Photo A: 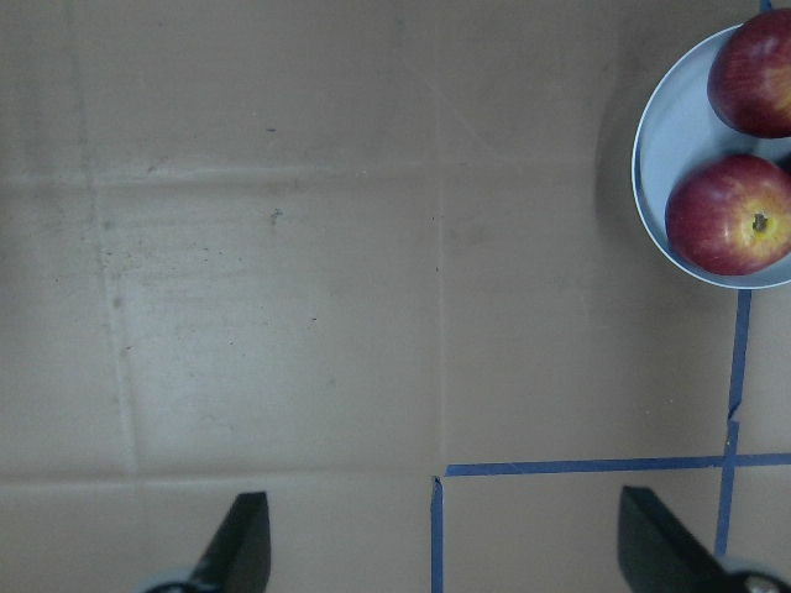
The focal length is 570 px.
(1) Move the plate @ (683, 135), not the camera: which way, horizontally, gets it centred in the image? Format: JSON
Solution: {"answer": "left"}
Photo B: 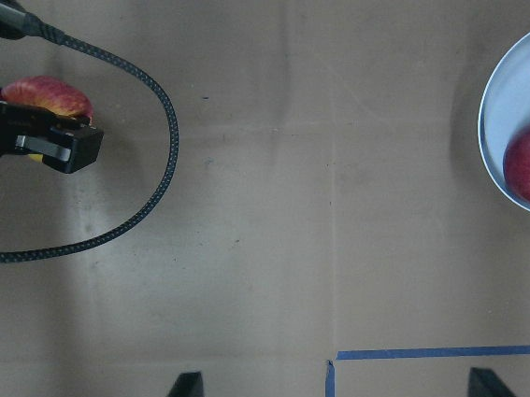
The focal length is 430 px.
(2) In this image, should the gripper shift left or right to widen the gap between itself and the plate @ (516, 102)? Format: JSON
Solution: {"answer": "left"}
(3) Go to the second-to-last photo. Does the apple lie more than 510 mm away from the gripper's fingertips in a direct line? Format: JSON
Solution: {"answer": false}
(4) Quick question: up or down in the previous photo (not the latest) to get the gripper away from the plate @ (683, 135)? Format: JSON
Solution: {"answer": "down"}
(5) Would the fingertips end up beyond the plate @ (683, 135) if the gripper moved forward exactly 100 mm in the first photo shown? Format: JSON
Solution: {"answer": false}
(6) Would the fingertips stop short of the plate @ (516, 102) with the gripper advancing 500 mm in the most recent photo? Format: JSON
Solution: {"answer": false}
